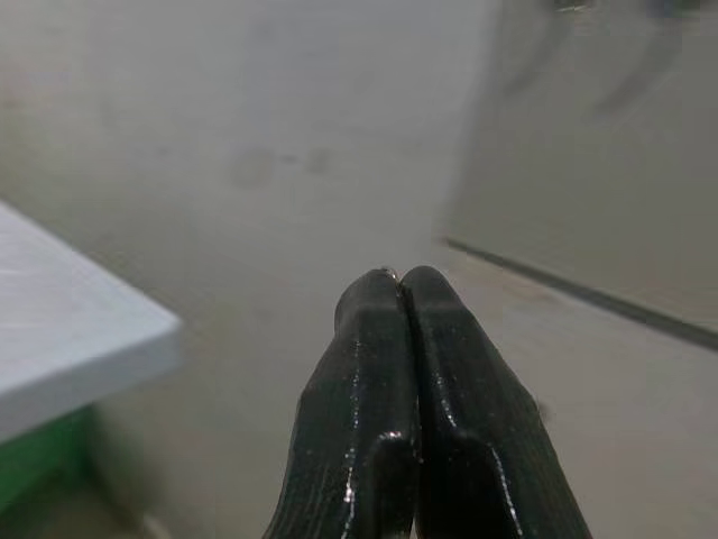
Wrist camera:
Input: which one is more distant pixel (79, 499) or pixel (555, 319)
Format: JSON
Output: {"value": "pixel (79, 499)"}
Input: Who's closer to the camera, pixel (655, 396) or pixel (436, 405)? Format: JSON
Output: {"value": "pixel (436, 405)"}
Input: Camera distance of pixel (430, 208) (mm)? Format: JSON
Output: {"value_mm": 343}
Input: Report the depth value at pixel (615, 302). Report lengths in mm. Format: JSON
Output: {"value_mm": 296}
Input: Estimate how far from the lens pixel (414, 248) is. Report lengths in mm. Format: JSON
Output: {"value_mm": 358}
Input: Pixel (79, 499) to pixel (555, 319), how far (mm)? Format: JSON
Output: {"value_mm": 981}
Input: Tell me the distance between pixel (436, 405) and pixel (414, 248). Report lengths in mm. Format: JSON
Output: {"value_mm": 300}
